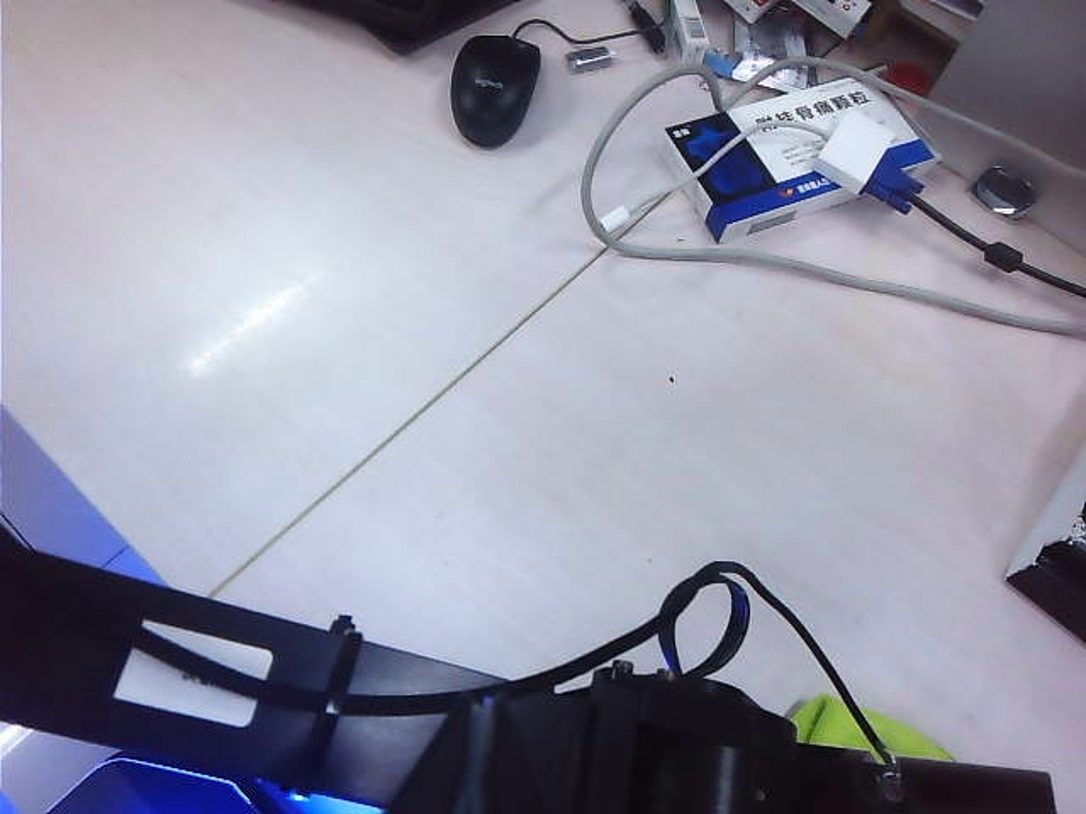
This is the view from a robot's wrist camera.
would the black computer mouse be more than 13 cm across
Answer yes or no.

no

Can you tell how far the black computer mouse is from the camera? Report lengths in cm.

56.3 cm

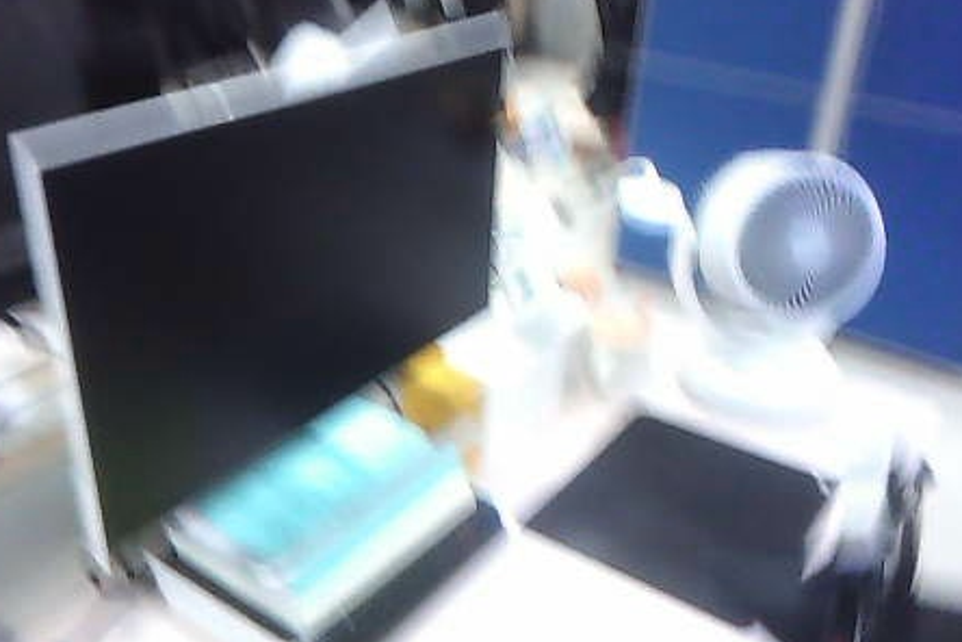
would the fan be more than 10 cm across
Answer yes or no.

yes

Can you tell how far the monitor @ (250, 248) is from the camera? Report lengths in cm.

76.0 cm

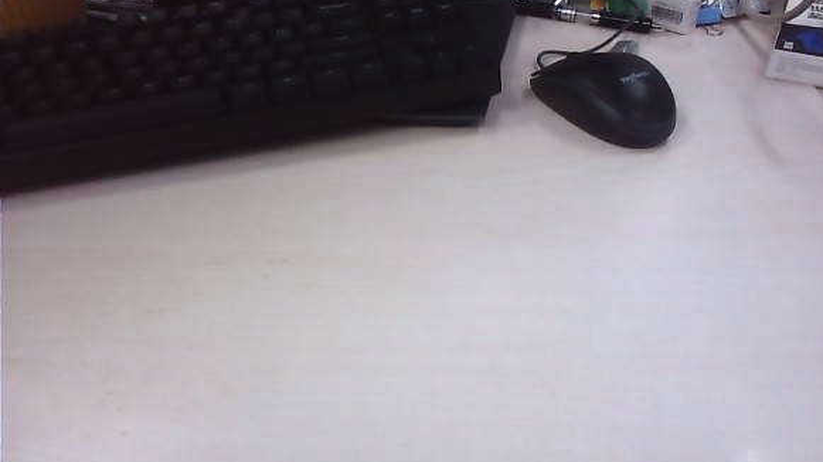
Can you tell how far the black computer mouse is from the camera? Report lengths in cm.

38.5 cm

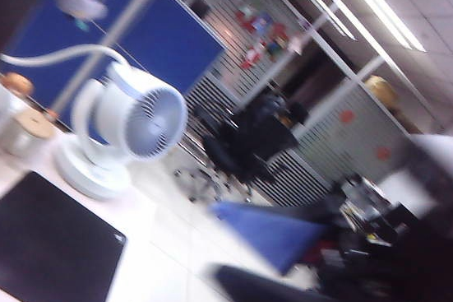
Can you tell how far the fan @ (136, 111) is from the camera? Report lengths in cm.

83.8 cm

